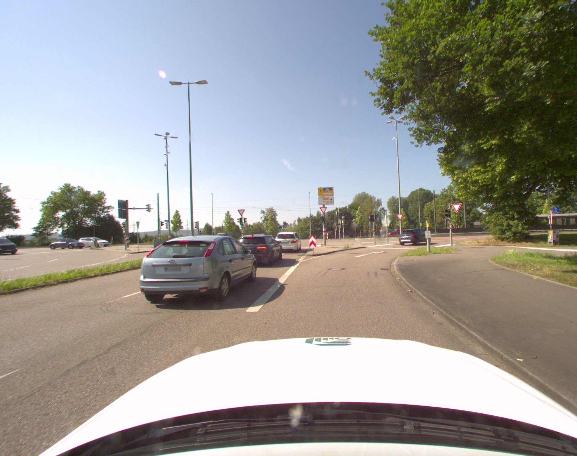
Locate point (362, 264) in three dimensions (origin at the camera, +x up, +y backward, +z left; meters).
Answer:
(-1.65, -12.49, -3.41)

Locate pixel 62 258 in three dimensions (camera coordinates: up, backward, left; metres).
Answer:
(-2.72, -28.27, 19.87)

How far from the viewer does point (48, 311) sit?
21.1ft

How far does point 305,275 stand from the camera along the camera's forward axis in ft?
32.4

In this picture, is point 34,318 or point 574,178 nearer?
point 34,318

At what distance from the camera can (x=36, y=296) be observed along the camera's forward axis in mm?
8111

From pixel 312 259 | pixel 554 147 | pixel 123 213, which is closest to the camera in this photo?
pixel 554 147

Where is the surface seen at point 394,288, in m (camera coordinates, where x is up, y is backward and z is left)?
(-1.56, -7.03, -2.78)

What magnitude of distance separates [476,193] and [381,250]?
13.0 m

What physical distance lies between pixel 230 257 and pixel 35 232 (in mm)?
88476

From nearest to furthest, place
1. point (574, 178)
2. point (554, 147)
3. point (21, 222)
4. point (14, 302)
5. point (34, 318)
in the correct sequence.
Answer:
point (34, 318)
point (14, 302)
point (554, 147)
point (574, 178)
point (21, 222)

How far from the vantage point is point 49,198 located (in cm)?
7350

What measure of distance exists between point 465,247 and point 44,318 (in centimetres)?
2221

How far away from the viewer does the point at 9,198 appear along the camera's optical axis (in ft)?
253

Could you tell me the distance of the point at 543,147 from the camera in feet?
29.5

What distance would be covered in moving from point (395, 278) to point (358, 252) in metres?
11.1

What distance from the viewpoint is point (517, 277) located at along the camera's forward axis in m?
6.35

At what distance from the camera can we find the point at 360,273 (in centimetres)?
981

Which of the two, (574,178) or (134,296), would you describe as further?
(574,178)

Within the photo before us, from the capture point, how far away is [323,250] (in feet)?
68.9

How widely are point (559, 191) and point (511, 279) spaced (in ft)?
85.5

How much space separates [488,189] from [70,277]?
28.4 meters

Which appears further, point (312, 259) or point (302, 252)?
point (302, 252)
